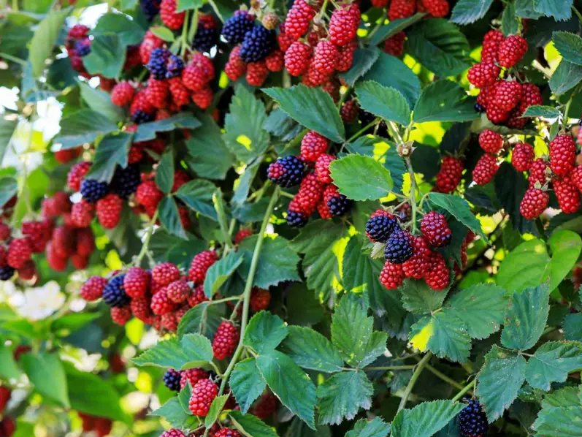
1. Tell me the distance from the viewpoint to pixel (485, 104). Measure in cm. Number only.
74.3
2. Say the depth of pixel (445, 204). Measure in cm. Number only.
68.1
3. From the camera's point of view, is the green stem seen at (250, 288) more than 40 centimetres away?
Yes.
4. What depth would a depth sensor at the camera report for the blackberry seen at (472, 423) in cm? Number only.
69.7
